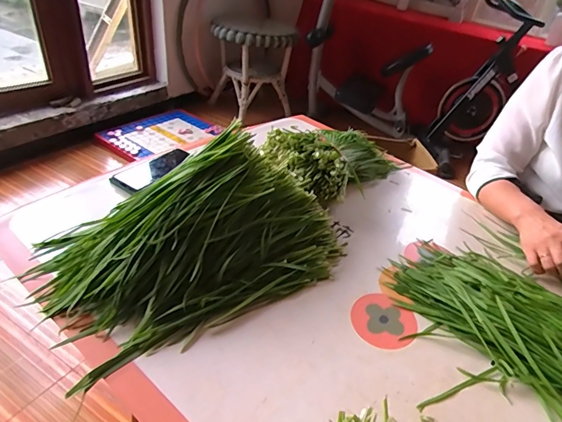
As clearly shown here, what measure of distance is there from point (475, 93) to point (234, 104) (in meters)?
1.537

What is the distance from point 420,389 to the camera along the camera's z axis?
480 mm

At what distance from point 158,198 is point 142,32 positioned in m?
2.178

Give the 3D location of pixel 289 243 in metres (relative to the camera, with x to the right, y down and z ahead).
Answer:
(0.014, 0.050, 0.618)

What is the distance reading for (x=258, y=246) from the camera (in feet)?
1.928

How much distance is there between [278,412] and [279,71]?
2.348 meters

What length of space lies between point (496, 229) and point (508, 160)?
16.5 centimetres

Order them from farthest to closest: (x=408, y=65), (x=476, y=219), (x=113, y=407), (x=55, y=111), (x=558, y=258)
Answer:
(x=408, y=65), (x=55, y=111), (x=113, y=407), (x=476, y=219), (x=558, y=258)

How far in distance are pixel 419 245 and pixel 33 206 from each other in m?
0.671

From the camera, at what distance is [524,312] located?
54.3cm

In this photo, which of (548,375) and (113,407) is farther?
(113,407)

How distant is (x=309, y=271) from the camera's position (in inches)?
23.89

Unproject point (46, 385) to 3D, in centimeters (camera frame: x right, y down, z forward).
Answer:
(-64.6, 48.2, 114.2)

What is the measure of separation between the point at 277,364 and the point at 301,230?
0.214 metres

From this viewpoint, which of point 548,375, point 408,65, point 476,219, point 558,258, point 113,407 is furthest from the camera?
point 408,65

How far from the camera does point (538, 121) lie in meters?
0.761

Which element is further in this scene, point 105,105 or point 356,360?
point 105,105

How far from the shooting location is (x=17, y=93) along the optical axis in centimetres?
191.1

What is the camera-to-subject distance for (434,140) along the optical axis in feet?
7.893

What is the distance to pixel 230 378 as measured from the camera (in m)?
0.475

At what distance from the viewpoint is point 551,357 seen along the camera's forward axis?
49.6cm

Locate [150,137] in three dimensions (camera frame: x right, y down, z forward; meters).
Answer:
(-0.689, -0.389, 2.154)

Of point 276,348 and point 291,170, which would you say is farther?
point 291,170
